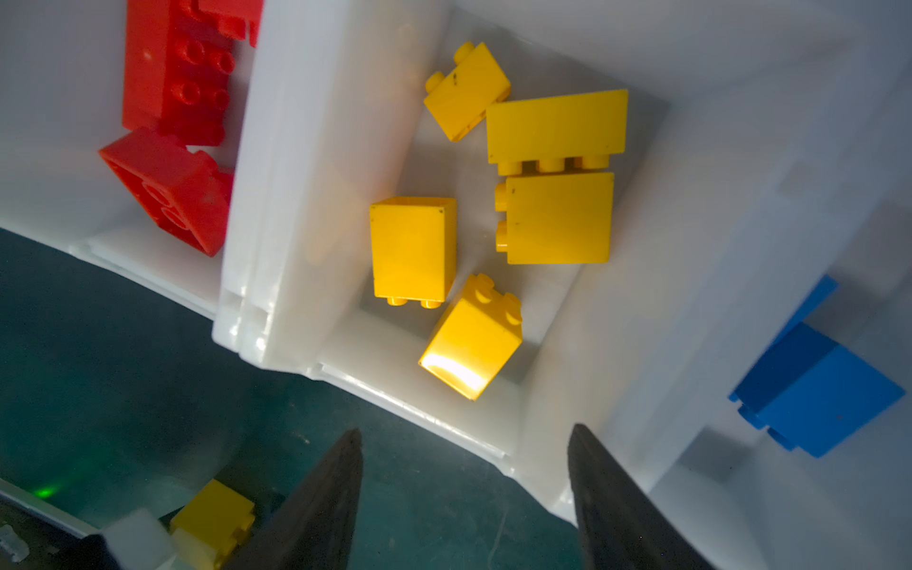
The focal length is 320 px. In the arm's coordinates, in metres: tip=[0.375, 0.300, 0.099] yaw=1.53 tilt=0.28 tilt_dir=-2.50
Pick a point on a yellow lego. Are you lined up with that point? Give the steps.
Yellow lego: at (476, 339)
Where the gripper would land: (473, 357)
Gap right in the image ≈ 0.002 m
Gap up in the image ≈ 0.009 m
Image right, in the arm's axes = (cos(yaw), sin(yaw)) = (cos(1.53), sin(1.53)) = (0.041, 0.999)
Image up, in the arm's axes = (-sin(yaw), cos(yaw)) = (-0.999, 0.041)
Move = gap right × image right + gap up × image up = 0.002 × (0.041, 0.999) + 0.009 × (-0.999, 0.041) = (-0.009, 0.002) m
New position = tip + move = (0.375, 0.300) + (-0.009, 0.002) = (0.366, 0.302) m
Distance to move = √((-0.009)² + 0.002²) = 0.009 m
Lined up (within 0.02 m)? 0.009 < 0.02, so yes
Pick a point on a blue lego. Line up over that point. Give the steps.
Blue lego: at (812, 393)
Where the gripper would land: (473, 357)
Gap right in the image ≈ 0.131 m
Gap up in the image ≈ -0.004 m
Image right, in the arm's axes = (cos(yaw), sin(yaw)) = (cos(1.53), sin(1.53)) = (0.041, 0.999)
Image up, in the arm's axes = (-sin(yaw), cos(yaw)) = (-0.999, 0.041)
Move = gap right × image right + gap up × image up = 0.131 × (0.041, 0.999) + (-0.004) × (-0.999, 0.041) = (0.009, 0.131) m
New position = tip + move = (0.375, 0.300) + (0.009, 0.131) = (0.384, 0.431) m
Distance to move = √(0.009² + 0.131²) = 0.131 m
Already lined up (within 0.02 m)? 0.131 ≥ 0.02, so no
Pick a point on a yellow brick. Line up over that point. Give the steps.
Yellow brick: at (476, 86)
Where the gripper would land: (473, 357)
Gap right in the image ≈ -0.001 m
Gap up in the image ≈ 0.106 m
Image right, in the arm's axes = (cos(yaw), sin(yaw)) = (cos(1.53), sin(1.53)) = (0.041, 0.999)
Image up, in the arm's axes = (-sin(yaw), cos(yaw)) = (-0.999, 0.041)
Move = gap right × image right + gap up × image up = -0.001 × (0.041, 0.999) + 0.106 × (-0.999, 0.041) = (-0.106, 0.003) m
New position = tip + move = (0.375, 0.300) + (-0.106, 0.003) = (0.269, 0.303) m
Distance to move = √((-0.106)² + 0.003²) = 0.106 m
Already lined up (within 0.02 m)? 0.106 ≥ 0.02, so no
